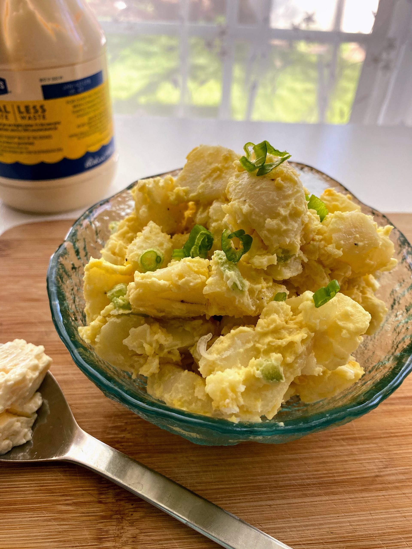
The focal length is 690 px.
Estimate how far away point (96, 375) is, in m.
0.28
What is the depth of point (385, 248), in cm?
30.8
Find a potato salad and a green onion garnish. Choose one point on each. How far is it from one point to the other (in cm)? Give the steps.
Potato salad: pixel (237, 286), depth: about 27.2 cm
Green onion garnish: pixel (262, 157), depth: about 29.0 cm
Difference in the image plane: about 5.5 cm
Depth difference = 29.0 - 27.2 = 1.8 cm
Distance = sqrt(difference in the image plane^2 + depth difference^2) = sqrt(5.5^2 + 1.8^2) = 5.8 cm
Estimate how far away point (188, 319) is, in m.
0.29
